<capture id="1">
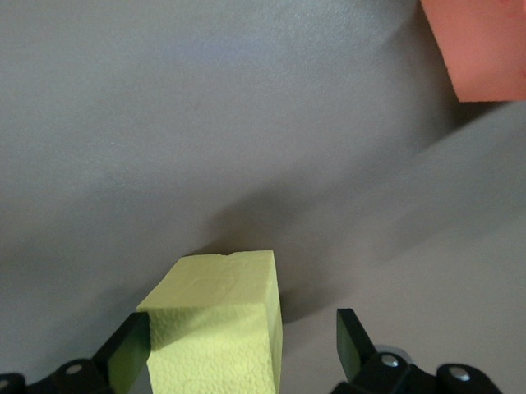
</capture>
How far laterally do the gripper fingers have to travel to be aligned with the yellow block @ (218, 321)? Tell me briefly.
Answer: 0.9 cm to the left, more or less.
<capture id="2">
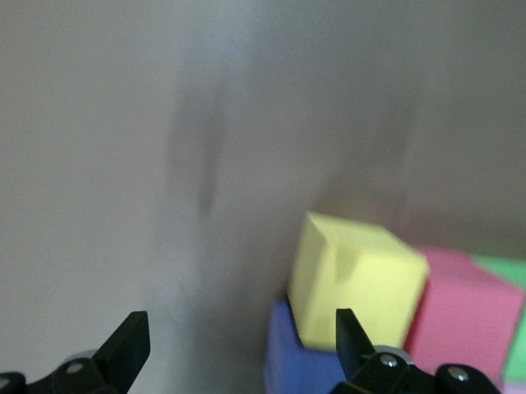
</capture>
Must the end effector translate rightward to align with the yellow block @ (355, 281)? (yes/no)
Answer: Yes
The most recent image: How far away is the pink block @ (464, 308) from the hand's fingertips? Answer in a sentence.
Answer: The pink block @ (464, 308) is 12.8 cm away.
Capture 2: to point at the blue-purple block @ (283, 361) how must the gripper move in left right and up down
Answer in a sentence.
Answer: Slide 2.1 cm to the right and 3.1 cm down.
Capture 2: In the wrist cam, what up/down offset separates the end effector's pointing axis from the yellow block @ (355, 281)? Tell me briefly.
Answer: Looks like 1.4 cm up.
